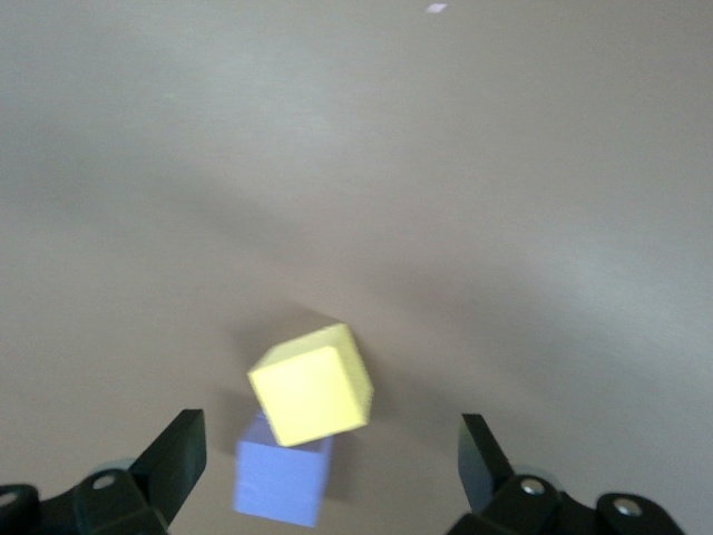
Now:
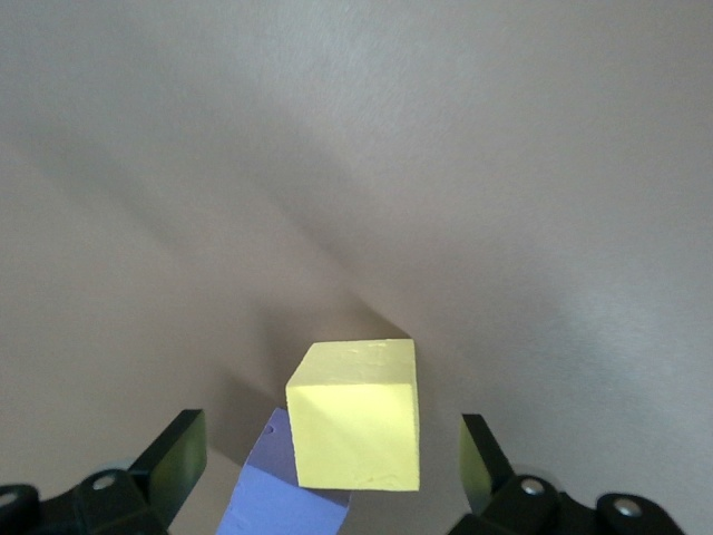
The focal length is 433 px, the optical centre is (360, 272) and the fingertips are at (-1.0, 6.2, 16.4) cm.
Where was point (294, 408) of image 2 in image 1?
[261, 387]
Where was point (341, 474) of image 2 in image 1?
[309, 427]
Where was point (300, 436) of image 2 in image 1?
[271, 407]
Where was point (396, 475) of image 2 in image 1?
[347, 418]
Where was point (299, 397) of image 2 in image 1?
[261, 377]
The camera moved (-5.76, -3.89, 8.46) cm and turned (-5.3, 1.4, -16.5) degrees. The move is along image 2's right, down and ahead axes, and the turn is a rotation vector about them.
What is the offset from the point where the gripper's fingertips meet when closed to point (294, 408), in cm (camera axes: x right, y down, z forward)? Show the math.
Match in image 1: (261, 387)
Lens distortion: small
Without the rotation = (261, 387) rotated by (5.3, -1.4, 16.5) degrees = (229, 312)
Shift in y = 312 - 408 = -96 px
Pixels from centre = 312 - 272 = 40 px
Depth = (focal length * move down - pixels from centre * move ahead) / shift = (433 * (-3.89) - 40 * 8.46) / (-96) = (-1684.37 - 338.4) / (-96) = -2022.77 / (-96) = 21.1 cm
Right of the camera = (x - centre x) * depth / focal length = (294 - 360) * 21.1 / 433 = -3.2 cm
Down from the camera = (y - centre y) * depth / focal length = (408 - 272) * 21.1 / 433 = 6.6 cm
Offset = (right, down, depth) - fingertips = (-3.2, 6.6, 21.1) - (-1.0, 6.2, 16.4) = (-2.2, 0.4, 4.7) cm
Is that point where the fingertips would close? no
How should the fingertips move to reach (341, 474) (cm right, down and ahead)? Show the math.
Match in image 1: (309, 427)
Lens distortion: small
Without the rotation = (309, 427) rotated by (5.3, -1.4, 16.5) degrees = (264, 363)
Shift in y = 363 - 474 = -111 px
Pixels from centre = 363 - 272 = 91 px
Depth = (focal length * move down - pixels from centre * move ahead) / shift = (433 * (-3.89) - 91 * 8.46) / (-111) = (-1684.37 - 769.86) / (-111) = -2454.23 / (-111) = 22.1 cm
Right of the camera = (x - centre x) * depth / focal length = (341 - 360) * 22.1 / 433 = -1.0 cm
Down from the camera = (y - centre y) * depth / focal length = (474 - 272) * 22.1 / 433 = 10.3 cm
Offset = (right, down, depth) - fingertips = (-1.0, 10.3, 22.1) - (-1.0, 6.2, 16.4) = (0.0, 4.1, 5.7) cm
Is that point where the fingertips would close? no
